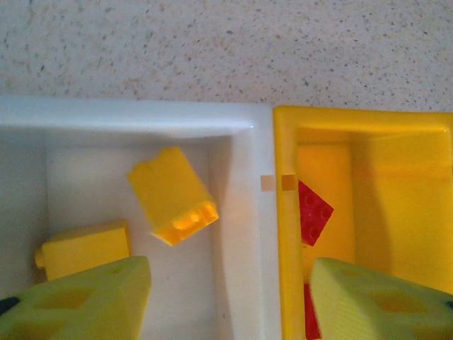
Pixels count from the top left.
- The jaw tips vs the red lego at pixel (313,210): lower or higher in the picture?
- Lower.
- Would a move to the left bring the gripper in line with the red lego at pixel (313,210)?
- No.
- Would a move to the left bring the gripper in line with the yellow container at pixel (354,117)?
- No.
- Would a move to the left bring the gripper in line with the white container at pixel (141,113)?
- Yes.
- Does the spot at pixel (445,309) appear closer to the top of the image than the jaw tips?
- No.
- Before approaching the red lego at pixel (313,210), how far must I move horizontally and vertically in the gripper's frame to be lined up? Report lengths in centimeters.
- 5.8 centimeters right, 4.0 centimeters down.
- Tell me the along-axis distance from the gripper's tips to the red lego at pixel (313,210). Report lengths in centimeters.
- Approx. 9.2 centimeters.
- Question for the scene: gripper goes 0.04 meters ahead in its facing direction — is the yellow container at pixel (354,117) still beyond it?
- Yes.
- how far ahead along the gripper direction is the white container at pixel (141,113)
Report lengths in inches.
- Approx. 1.5 inches.
